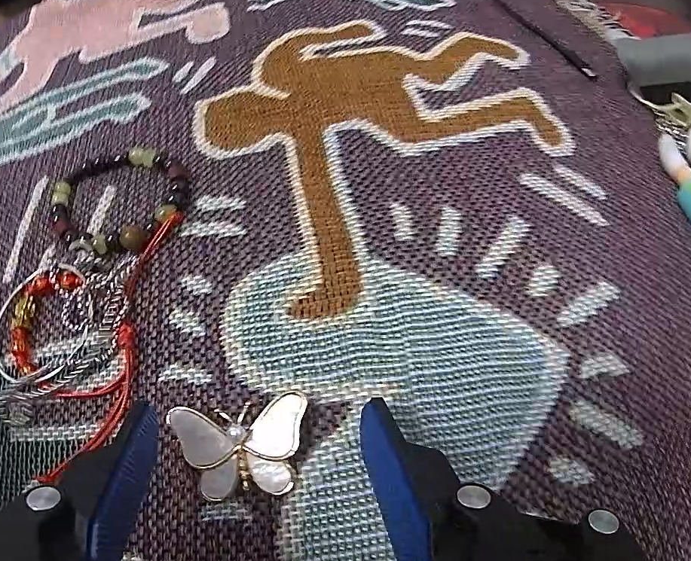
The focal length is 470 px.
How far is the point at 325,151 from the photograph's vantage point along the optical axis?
0.643 ft

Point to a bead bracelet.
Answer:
(122, 202)

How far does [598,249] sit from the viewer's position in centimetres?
16.8

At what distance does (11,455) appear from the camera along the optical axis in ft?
0.411

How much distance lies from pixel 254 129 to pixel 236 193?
0.133 feet

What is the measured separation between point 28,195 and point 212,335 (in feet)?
0.450

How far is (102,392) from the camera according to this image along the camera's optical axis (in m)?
0.139

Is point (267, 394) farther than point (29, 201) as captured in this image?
No

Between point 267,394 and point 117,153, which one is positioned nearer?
point 267,394

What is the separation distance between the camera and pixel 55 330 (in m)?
0.153

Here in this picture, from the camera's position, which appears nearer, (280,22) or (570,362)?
(570,362)

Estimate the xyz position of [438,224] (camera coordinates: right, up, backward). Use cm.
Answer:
(3.6, 2.1, -17.4)

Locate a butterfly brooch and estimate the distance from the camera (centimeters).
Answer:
(245, 443), 12.8 centimeters

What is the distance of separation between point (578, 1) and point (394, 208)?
27.7 cm

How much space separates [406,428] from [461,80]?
178mm

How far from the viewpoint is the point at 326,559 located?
0.114m

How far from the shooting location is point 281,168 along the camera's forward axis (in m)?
0.191

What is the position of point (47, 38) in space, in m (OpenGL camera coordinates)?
(-0.229, 0.201, -0.279)

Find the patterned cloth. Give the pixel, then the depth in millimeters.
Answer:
(407, 277), 161 millimeters

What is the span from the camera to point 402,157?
7.62 inches
